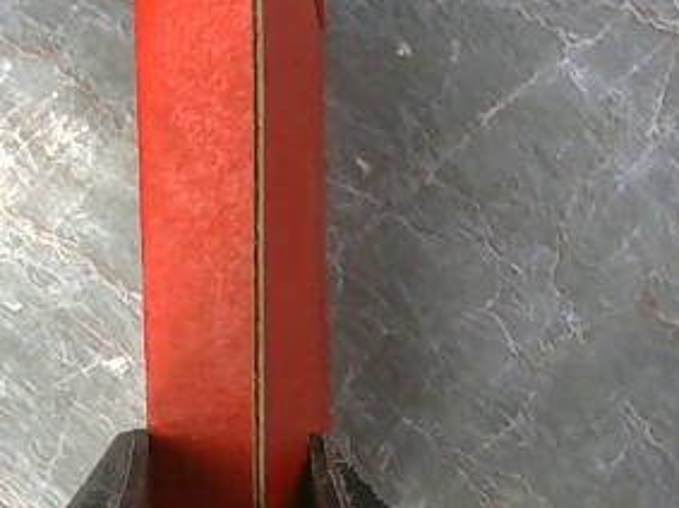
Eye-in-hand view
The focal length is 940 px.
Estimate, in the real 3D scene, the distance from the point at (x=92, y=367) to the point at (x=653, y=300). Tell me briefly. Answer: ~12.8 cm
Checking: how far is the point at (x=15, y=339) from my camera right now? Tell me briefly. Answer: Around 21.9 cm.
Depth to the point at (x=370, y=214), please. Tell me briefly. Answer: Maybe 21.3 cm.
